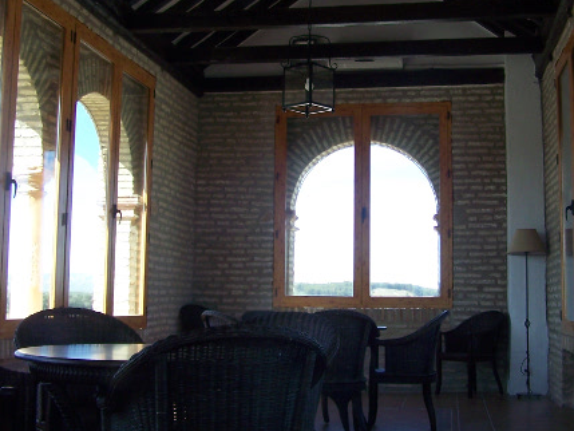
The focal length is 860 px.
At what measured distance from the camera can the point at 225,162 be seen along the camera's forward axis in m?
9.93

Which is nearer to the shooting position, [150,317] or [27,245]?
[27,245]

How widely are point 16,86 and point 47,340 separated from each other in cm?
253

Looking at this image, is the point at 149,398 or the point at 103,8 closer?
the point at 149,398

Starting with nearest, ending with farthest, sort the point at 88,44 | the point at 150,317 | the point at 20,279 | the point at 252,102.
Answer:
the point at 20,279 < the point at 88,44 < the point at 150,317 < the point at 252,102

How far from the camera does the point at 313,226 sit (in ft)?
31.4

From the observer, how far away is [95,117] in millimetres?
7302

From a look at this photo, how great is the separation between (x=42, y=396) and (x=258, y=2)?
21.8 ft

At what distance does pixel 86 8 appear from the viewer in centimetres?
706

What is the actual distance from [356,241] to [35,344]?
580cm

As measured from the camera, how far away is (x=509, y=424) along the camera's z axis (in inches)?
255

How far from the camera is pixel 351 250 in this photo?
9.44 m

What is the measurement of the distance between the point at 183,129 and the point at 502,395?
441 cm

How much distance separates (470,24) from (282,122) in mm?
2352

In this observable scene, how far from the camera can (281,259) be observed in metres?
9.64

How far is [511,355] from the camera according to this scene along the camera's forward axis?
28.7ft

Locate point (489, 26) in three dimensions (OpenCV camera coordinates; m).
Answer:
(2.17, -2.04, 9.12)

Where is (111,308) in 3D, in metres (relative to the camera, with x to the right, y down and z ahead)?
(-1.52, 0.81, 7.51)

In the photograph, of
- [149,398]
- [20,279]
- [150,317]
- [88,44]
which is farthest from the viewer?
[150,317]

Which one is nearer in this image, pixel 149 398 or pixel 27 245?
pixel 149 398

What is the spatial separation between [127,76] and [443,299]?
4023 millimetres

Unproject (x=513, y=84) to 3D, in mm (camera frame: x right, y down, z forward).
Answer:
(2407, -1389, 9028)

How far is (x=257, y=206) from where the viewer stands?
9.79 meters
